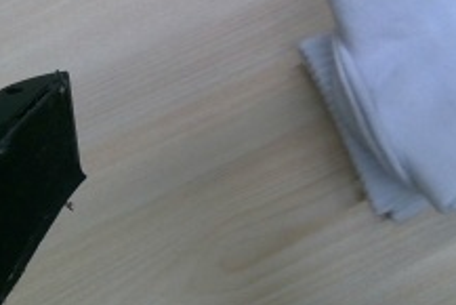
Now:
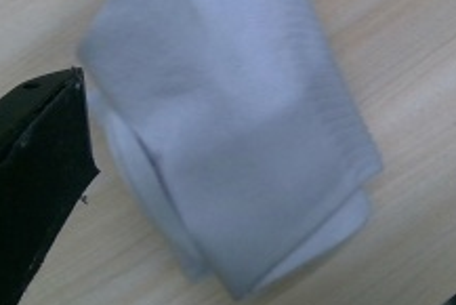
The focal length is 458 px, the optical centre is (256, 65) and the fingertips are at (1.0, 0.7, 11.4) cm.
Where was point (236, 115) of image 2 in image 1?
[441, 63]
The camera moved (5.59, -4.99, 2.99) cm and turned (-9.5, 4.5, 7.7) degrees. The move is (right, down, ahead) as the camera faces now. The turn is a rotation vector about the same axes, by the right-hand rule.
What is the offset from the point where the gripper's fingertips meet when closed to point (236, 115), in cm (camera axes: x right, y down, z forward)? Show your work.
In image 1: (441, 63)
Lens distortion: small
Corrected for the turn = (441, 63) rotated by (9.5, -4.5, -7.7) degrees = (396, -35)
Disparity in x = 396 - 236 = 160 px
Pixels from centre = 396 - 256 = 140 px
Depth = (focal length * move right - pixels from centre * move ahead) / disparity = (458 * 5.59 - 140 * 2.99) / 160 = (2560.22 - 418.6) / 160 = 2141.62 / 160 = 13.4 cm
Right of the camera = (x - centre x) * depth / focal length = (236 - 256) * 13.4 / 458 = -0.6 cm
Down from the camera = (y - centre y) * depth / focal length = (115 - 65) * 13.4 / 458 = 1.5 cm
Offset = (right, down, depth) - fingertips = (-0.6, 1.5, 13.4) - (1.0, 0.7, 11.4) = (-1.6, 0.8, 2.0) cm
Would the fingertips close on that exact spot? no
